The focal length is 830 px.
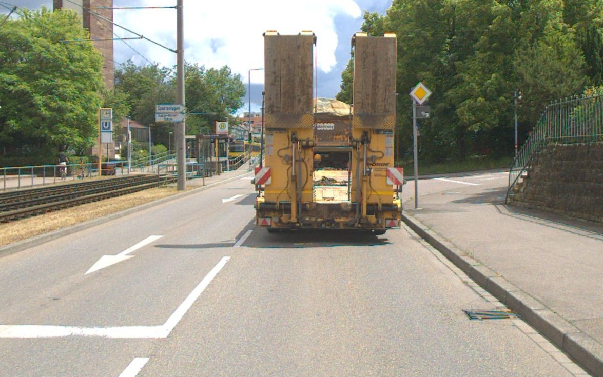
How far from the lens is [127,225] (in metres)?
17.7

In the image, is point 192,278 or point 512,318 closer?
point 512,318

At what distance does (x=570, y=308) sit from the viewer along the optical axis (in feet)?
25.0

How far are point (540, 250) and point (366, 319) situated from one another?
15.8 feet

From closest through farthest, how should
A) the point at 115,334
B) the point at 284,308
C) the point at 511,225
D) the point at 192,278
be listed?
the point at 115,334 → the point at 284,308 → the point at 192,278 → the point at 511,225

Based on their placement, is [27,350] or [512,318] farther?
[512,318]

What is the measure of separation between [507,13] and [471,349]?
37907 millimetres

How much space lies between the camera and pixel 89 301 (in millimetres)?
8837

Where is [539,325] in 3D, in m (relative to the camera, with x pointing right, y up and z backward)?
(2.15, -1.18, -7.50)

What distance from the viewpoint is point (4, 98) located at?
56046 mm

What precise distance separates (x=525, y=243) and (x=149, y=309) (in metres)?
6.44

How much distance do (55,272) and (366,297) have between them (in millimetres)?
4240

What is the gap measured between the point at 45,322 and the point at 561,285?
5229mm

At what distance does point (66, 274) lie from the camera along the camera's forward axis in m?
10.7

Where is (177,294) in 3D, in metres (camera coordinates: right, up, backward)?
(-1.36, -1.10, -9.19)

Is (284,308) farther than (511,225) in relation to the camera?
No

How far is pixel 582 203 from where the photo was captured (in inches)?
635

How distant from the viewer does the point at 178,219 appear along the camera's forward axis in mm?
19248

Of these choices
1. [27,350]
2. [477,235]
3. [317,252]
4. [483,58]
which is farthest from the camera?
[483,58]

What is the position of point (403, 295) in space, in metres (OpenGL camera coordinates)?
(1.13, -1.13, -9.25)

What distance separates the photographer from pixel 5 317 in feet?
26.1

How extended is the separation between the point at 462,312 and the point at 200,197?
20726mm

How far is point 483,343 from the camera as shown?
679 centimetres
